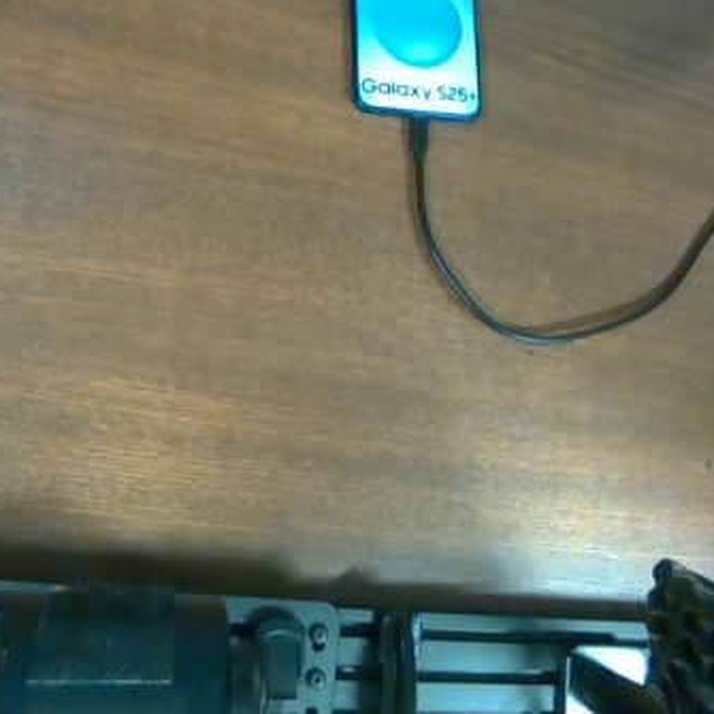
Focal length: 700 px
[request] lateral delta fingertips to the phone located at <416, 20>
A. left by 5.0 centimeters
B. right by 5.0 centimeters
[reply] B
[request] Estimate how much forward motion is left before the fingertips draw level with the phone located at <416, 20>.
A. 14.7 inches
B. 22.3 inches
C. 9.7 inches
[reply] A
